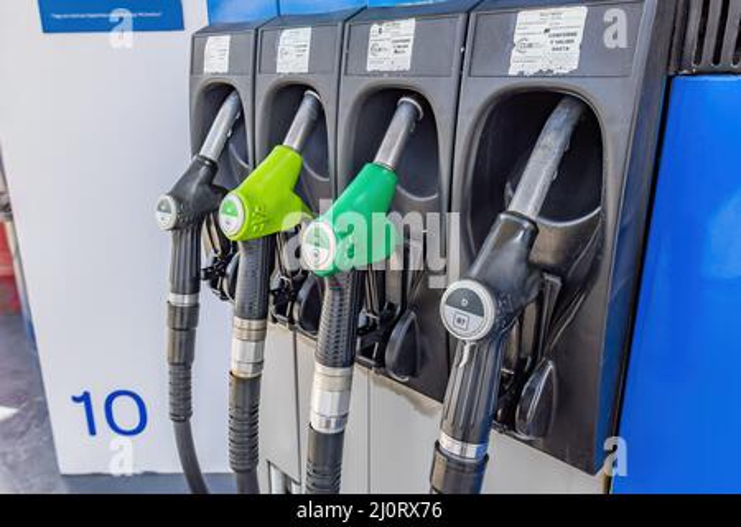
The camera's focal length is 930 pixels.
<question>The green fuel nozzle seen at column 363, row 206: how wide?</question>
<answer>~0.3 ft</answer>
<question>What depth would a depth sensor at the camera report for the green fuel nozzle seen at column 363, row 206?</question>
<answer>~4.3 ft</answer>
